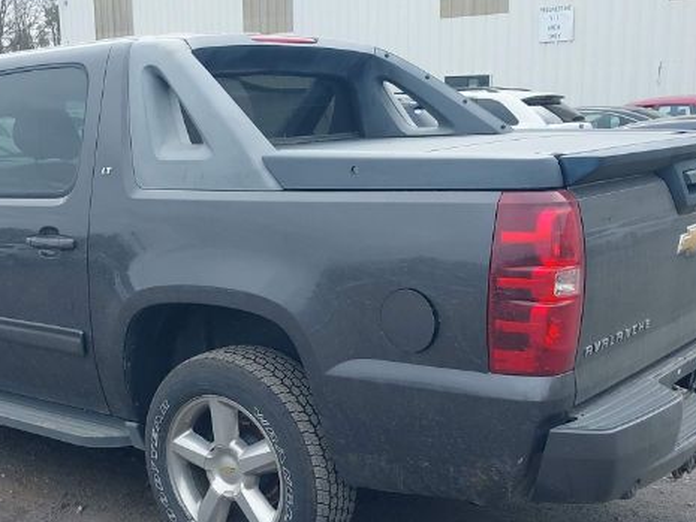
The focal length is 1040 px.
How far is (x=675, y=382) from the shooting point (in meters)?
3.65

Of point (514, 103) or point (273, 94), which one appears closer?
point (273, 94)

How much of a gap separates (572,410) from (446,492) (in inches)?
18.1

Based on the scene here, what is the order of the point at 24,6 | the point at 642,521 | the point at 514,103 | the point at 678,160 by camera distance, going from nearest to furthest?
1. the point at 678,160
2. the point at 642,521
3. the point at 514,103
4. the point at 24,6

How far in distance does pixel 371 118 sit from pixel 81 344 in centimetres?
171

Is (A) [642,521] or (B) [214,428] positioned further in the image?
(A) [642,521]

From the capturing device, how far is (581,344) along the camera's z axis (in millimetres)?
3045

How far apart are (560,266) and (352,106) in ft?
6.93

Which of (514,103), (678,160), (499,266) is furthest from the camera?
(514,103)

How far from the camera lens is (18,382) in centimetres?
434

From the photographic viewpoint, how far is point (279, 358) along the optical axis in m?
3.58

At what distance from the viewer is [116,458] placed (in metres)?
5.00

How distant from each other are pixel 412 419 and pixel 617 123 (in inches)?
502

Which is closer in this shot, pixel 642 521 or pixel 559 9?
pixel 642 521

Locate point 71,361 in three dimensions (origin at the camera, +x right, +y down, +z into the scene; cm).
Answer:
(-111, 40, 405)

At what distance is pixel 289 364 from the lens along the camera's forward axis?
3561mm

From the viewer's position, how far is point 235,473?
3604 millimetres

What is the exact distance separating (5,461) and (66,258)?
1.49 metres

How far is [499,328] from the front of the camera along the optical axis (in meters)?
2.95

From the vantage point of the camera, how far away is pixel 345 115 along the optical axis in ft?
15.7

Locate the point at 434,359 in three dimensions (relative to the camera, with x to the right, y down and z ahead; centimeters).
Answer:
(25, 29, 308)

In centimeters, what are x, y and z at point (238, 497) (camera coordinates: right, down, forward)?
(-39, 84, 361)

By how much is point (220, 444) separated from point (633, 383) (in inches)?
55.2
